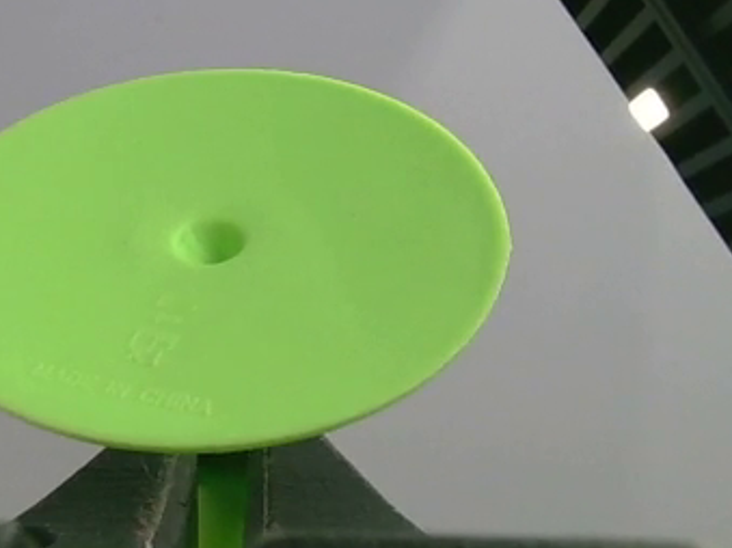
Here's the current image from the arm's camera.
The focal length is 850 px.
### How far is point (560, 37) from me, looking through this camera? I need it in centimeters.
~75.1 cm

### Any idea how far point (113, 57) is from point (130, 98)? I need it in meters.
~0.652 m

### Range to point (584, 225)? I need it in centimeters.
~72.2 cm

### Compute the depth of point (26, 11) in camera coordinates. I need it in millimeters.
~733 mm

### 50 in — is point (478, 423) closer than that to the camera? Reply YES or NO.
YES

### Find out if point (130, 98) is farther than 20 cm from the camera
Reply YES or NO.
NO

